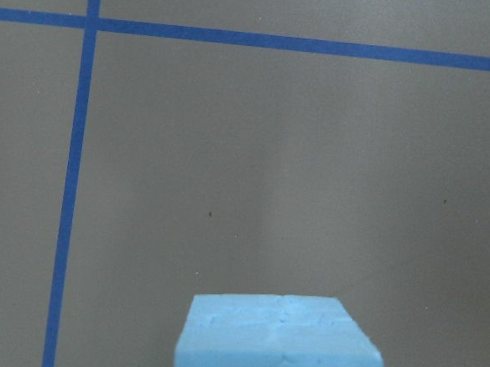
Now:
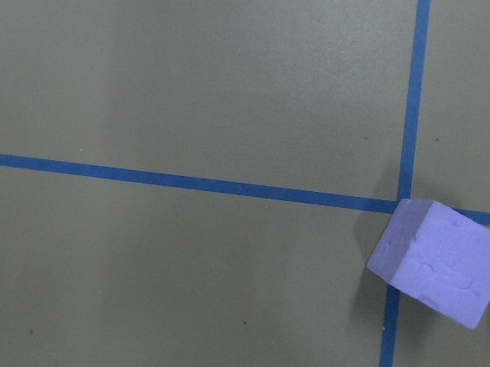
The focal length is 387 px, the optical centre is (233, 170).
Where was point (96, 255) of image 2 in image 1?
[279, 134]
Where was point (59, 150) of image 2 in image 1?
[236, 20]
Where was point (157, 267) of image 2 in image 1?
[347, 145]
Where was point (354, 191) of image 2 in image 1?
out of view
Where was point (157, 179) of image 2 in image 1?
[346, 50]
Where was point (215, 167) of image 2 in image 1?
[412, 36]
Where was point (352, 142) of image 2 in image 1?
out of view
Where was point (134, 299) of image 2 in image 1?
[322, 179]
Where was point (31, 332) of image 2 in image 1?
[209, 216]
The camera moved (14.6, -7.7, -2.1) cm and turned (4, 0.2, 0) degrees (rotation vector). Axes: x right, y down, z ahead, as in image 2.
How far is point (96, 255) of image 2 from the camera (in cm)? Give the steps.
Same point in image 1: (279, 134)
Lens distortion: small
Corrected for the turn = (279, 134) rotated by (-4, -0.2, 0) degrees = (277, 161)
Disparity in x = 277 - 96 = 181 px
Pixels from centre = 277 - 233 = 44 px
Depth = (focal length * move right - pixels from centre * move ahead) / disparity = (387 * 14.6 - 44 * (-2.1)) / 181 = (5650.2 - (-92.4)) / 181 = 5742.6 / 181 = 31.7 cm
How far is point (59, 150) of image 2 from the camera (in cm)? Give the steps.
Same point in image 1: (236, 20)
Lens distortion: small
Corrected for the turn = (236, 20) rotated by (-4, -0.2, 0) degrees = (235, 50)
Disparity in x = 235 - 59 = 176 px
Pixels from centre = 235 - 233 = 2 px
Depth = (focal length * move right - pixels from centre * move ahead) / disparity = (387 * 14.6 - 2 * (-2.1)) / 176 = (5650.2 - (-4.2)) / 176 = 5654.4 / 176 = 32.1 cm
